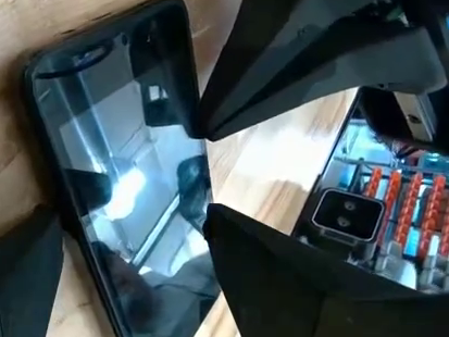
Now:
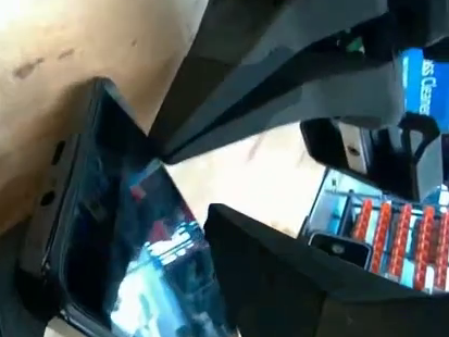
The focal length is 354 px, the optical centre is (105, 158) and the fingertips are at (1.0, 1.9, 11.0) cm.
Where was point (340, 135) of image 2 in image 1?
[398, 103]
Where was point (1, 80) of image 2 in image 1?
out of view
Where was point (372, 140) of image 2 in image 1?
[433, 106]
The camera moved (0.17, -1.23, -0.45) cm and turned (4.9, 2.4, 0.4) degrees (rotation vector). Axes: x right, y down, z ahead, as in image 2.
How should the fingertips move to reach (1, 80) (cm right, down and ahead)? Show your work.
In image 1: out of view, so can't triangulate
Depth ≈ 10.0 cm
Right of the camera = (x - centre x) × depth / focal length = (1 - 105) × 10.0 / 354 = -2.9 cm
Down from the camera = (y - centre y) × depth / focal length = (80 - 158) × 10.0 / 354 = -2.2 cm
Offset = (right, down, depth) - fingertips = (-2.9, -2.2, 10.0) - (1.0, 1.9, 11.0) = (-3.9, -4.1, -1.0) cm
If I closed now, would that point be between the fingertips? no
